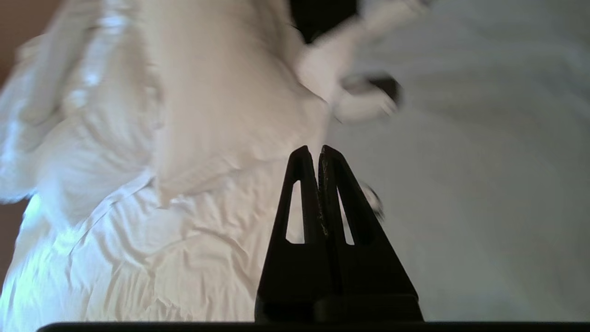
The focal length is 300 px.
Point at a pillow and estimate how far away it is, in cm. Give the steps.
Position in the image: (236, 123)
Edge pixels: (163, 101), (293, 89)
Size in the image = sqrt((293 - 163)**2 + (101 - 89)**2) = 131 px
Actual size ~ 31.1 cm
Distance from the camera = focal length * actual size / size in the image = 300 * 31.1 / 131 = 71.2 cm
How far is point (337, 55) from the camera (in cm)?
61.2
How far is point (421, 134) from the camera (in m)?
0.292
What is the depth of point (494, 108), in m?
0.263
